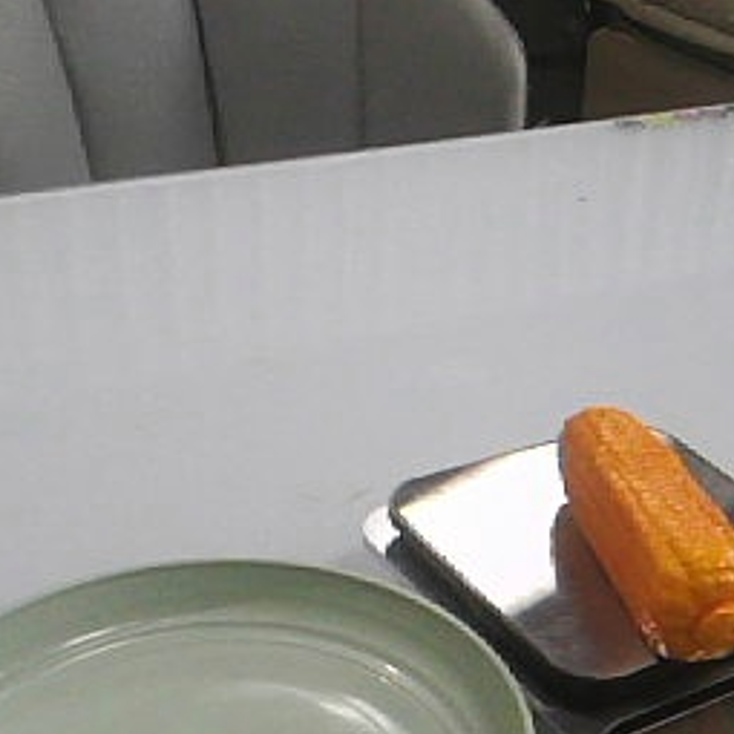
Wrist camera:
A gripper closing on the corn seen at (x=677, y=562) needs an opening of about 4.3cm.
